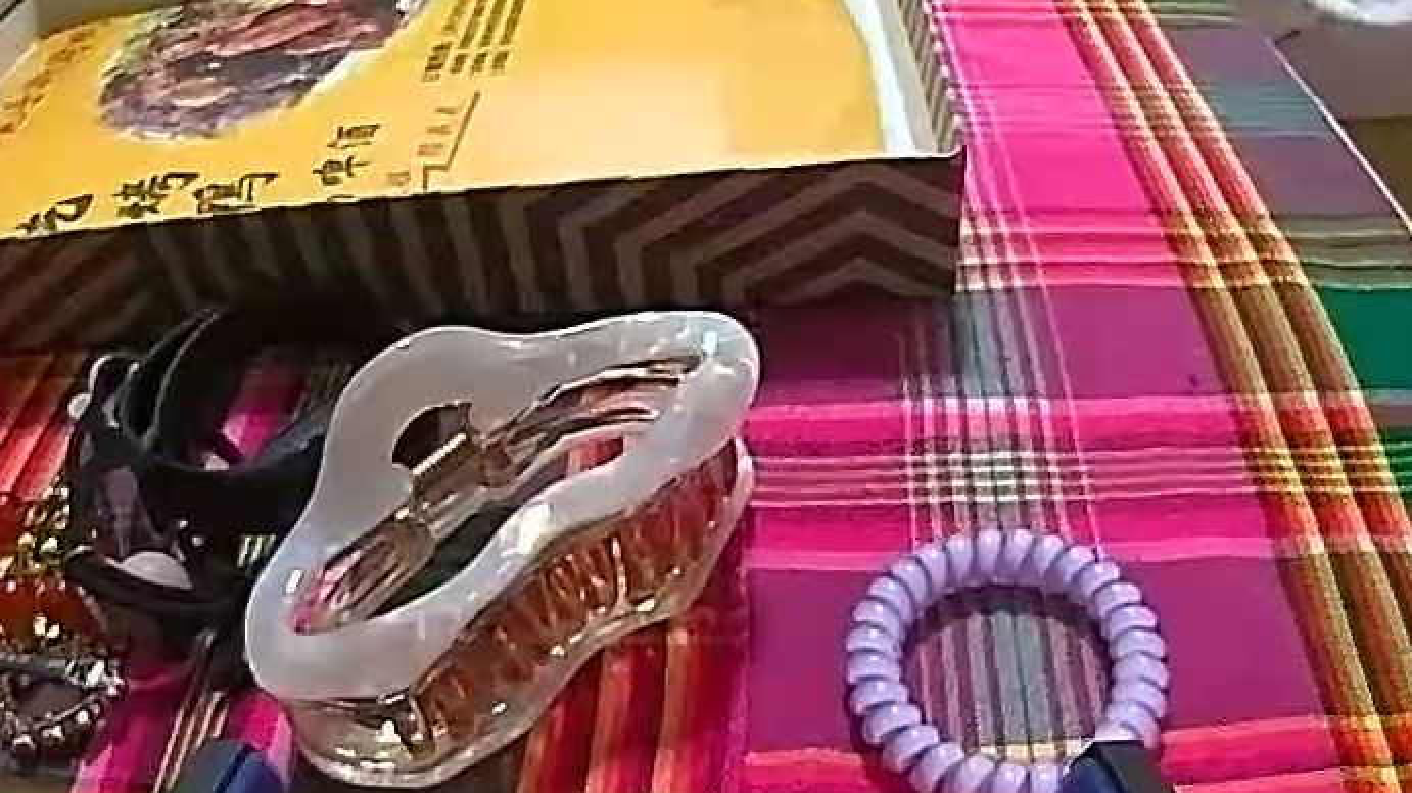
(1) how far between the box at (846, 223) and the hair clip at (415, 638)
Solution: Approximately 5.1 in
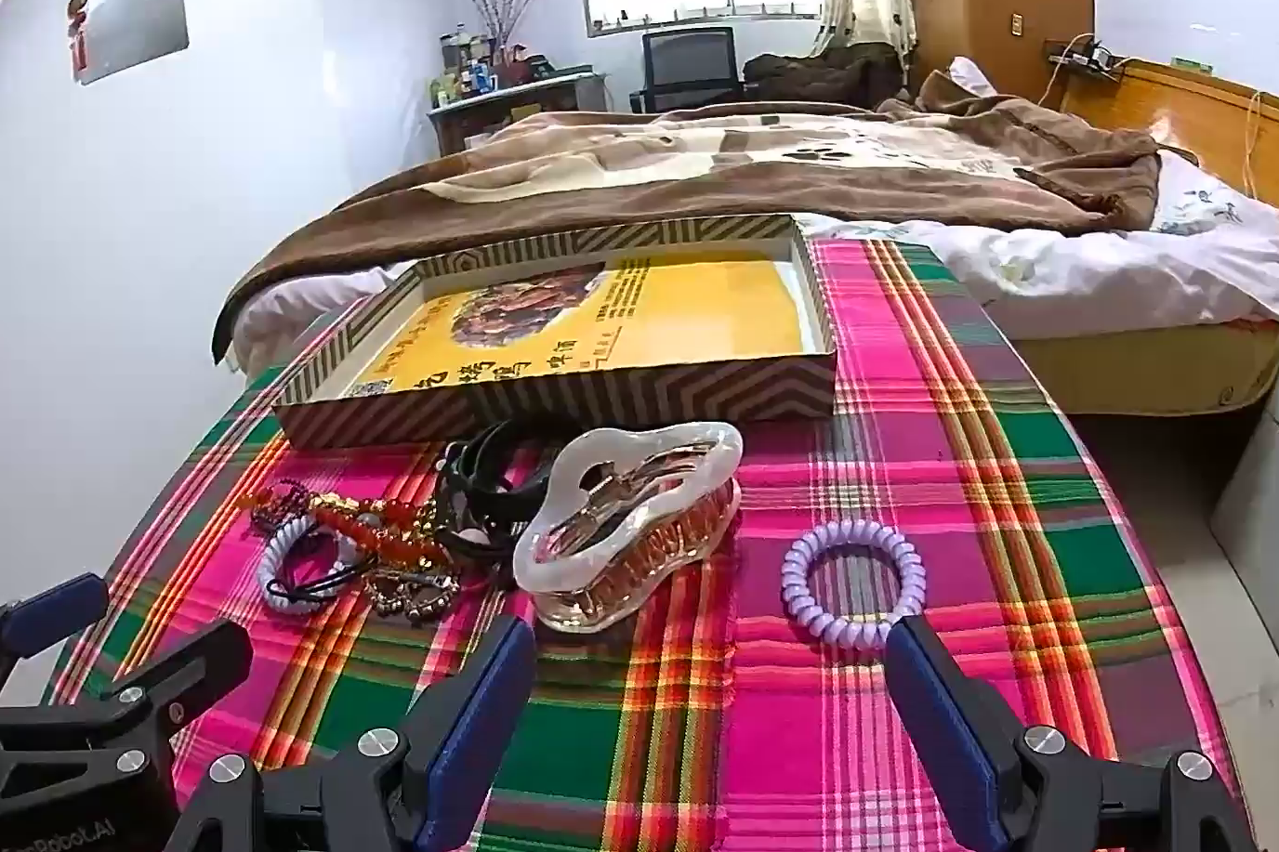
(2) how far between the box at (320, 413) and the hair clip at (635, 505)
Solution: Approximately 8.4 in
